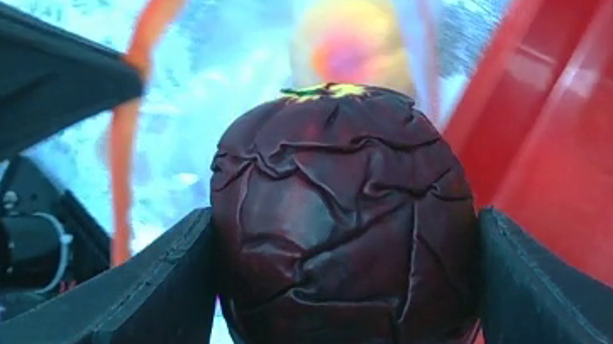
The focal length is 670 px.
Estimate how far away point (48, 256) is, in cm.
51.9
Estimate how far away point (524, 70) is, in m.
0.33
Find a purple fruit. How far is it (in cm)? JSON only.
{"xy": [342, 249], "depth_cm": 12.2}
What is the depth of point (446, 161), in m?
0.14
